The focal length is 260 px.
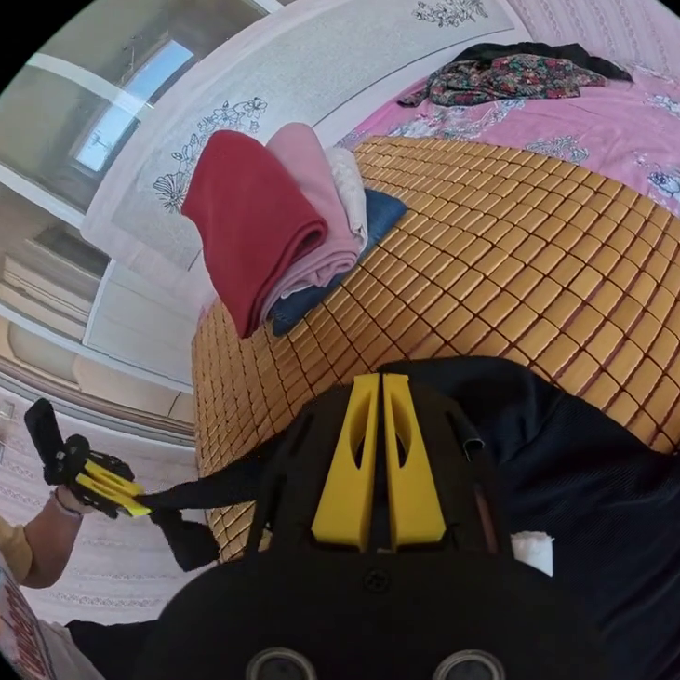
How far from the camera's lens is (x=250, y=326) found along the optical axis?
36.5 centimetres

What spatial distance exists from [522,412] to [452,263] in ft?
0.549

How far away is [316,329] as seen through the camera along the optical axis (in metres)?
0.344

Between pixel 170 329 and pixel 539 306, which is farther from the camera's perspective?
pixel 170 329

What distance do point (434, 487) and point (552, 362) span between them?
0.541 ft

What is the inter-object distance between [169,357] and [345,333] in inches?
41.53

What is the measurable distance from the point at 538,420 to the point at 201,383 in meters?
0.605

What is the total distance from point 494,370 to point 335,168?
0.339m

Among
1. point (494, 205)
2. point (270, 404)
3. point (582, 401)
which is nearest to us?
point (582, 401)

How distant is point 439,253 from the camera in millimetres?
267

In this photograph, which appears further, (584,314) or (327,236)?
(327,236)

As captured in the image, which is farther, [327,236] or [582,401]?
[327,236]

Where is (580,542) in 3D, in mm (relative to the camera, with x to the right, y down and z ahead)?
(149, 125, 83)

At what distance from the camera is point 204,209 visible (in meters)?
0.377

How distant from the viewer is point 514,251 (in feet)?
0.691

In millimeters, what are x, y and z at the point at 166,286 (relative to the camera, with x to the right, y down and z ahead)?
(-543, -177, 727)

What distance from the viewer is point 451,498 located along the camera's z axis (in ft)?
0.183

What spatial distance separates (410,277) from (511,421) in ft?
0.607

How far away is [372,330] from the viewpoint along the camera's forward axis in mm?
278

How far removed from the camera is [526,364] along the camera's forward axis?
0.165 metres

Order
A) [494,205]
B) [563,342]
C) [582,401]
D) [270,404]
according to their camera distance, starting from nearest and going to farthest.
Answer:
[582,401], [563,342], [494,205], [270,404]

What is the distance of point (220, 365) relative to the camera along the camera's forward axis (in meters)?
0.505

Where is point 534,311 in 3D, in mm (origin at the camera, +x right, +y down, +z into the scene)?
(159, -29, 177)
